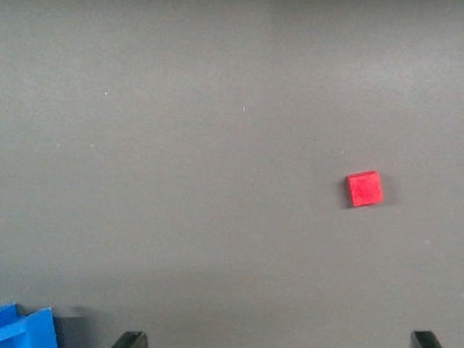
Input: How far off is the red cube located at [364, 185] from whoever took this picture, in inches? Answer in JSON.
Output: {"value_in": 22.5}
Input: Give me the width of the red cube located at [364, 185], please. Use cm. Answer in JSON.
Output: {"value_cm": 4.1}
